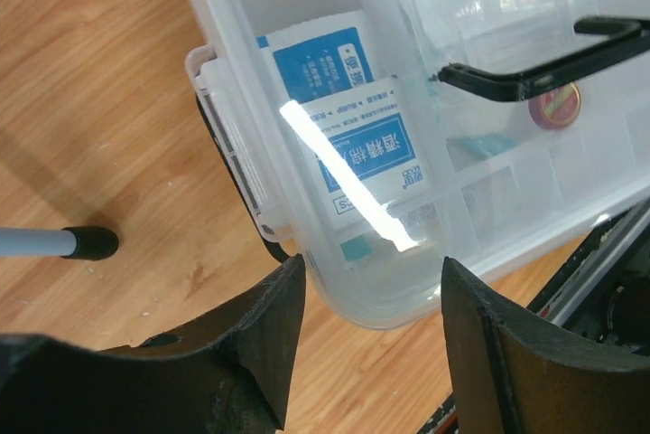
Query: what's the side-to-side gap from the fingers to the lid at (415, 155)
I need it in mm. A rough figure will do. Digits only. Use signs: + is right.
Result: 18
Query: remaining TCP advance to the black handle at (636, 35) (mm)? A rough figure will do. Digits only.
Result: 55
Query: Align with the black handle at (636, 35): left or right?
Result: right
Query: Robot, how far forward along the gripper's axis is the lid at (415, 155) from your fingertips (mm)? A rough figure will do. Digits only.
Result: 43
